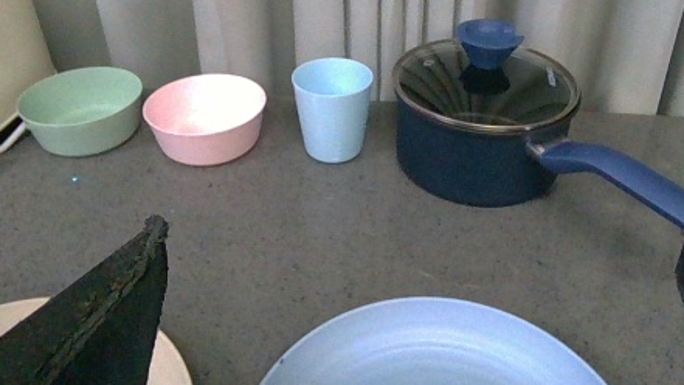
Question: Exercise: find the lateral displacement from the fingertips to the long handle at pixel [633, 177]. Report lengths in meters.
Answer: Right: 0.177 m

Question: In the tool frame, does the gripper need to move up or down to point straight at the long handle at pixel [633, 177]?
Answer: Down

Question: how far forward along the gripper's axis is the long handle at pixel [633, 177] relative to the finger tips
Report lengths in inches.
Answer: 10.7 in

